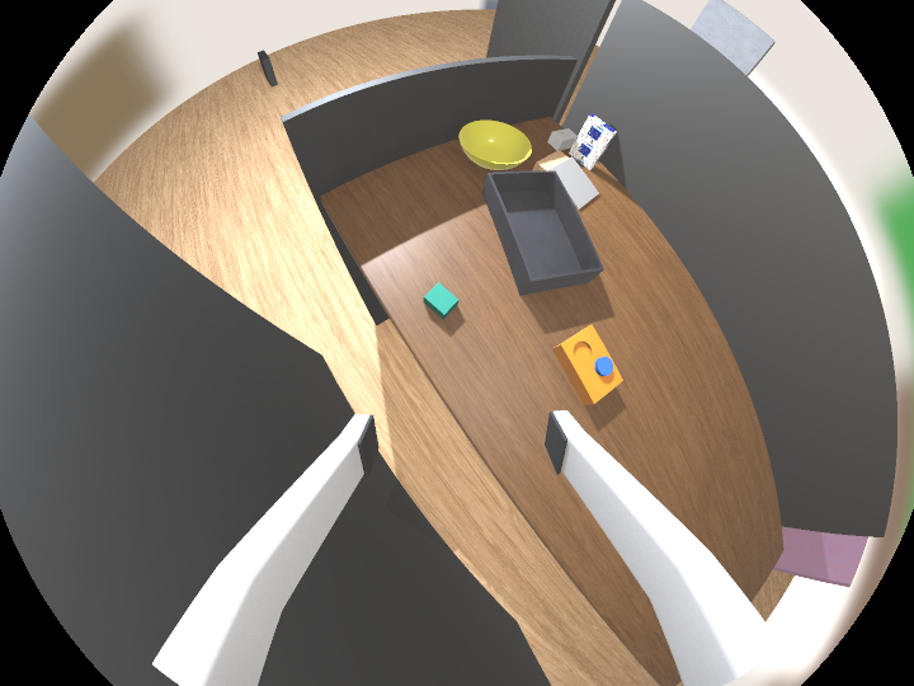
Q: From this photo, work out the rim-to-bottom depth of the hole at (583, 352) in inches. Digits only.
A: 0.3
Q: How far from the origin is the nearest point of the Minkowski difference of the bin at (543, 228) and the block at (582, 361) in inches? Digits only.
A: 3.1
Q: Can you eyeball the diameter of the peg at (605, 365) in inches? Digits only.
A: 1.2
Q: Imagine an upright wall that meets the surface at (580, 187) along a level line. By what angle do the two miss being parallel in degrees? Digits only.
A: 73
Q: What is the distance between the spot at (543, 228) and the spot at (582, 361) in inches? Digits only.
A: 10.1
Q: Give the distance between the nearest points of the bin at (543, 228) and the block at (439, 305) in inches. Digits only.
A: 4.1
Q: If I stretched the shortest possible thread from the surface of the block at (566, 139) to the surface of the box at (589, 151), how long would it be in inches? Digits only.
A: 0.4
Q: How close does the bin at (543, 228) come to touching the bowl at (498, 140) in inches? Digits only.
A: 1.0
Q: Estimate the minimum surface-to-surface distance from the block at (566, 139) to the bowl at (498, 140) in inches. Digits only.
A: 4.0
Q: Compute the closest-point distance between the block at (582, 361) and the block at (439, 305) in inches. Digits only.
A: 6.5
